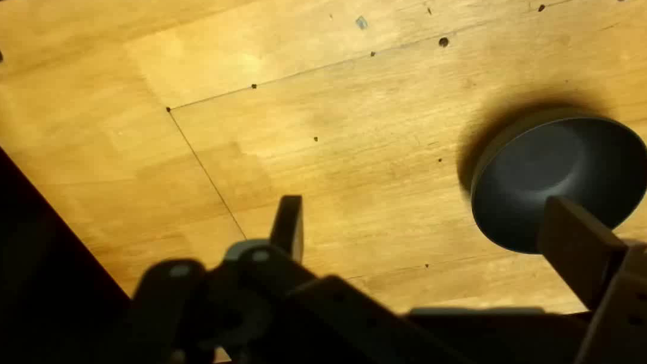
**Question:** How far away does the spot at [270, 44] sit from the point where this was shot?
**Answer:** 0.450 meters.

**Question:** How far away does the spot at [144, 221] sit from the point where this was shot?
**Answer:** 0.592 meters.

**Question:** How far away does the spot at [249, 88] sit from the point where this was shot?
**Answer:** 0.477 meters.

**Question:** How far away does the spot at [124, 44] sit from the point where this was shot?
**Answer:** 0.467 meters.

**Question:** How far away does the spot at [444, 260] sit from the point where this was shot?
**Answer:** 0.579 meters.

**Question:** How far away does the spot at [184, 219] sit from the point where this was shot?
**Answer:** 0.584 meters.

